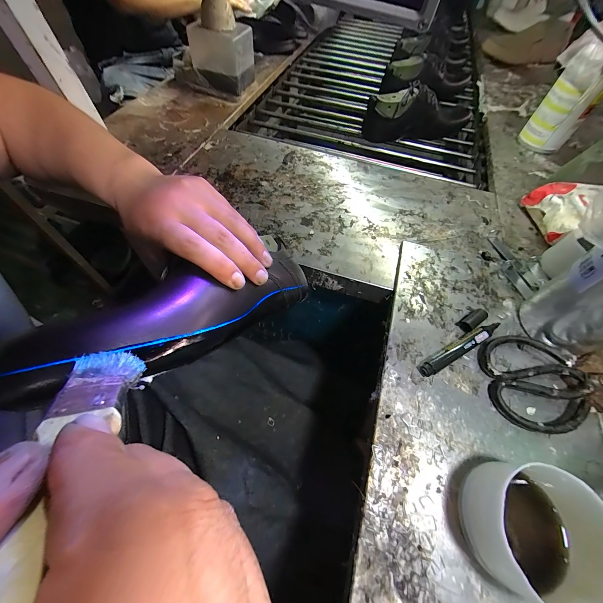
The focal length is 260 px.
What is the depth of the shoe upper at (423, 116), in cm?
64.3
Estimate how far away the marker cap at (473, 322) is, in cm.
33.3
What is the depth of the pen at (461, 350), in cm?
31.5
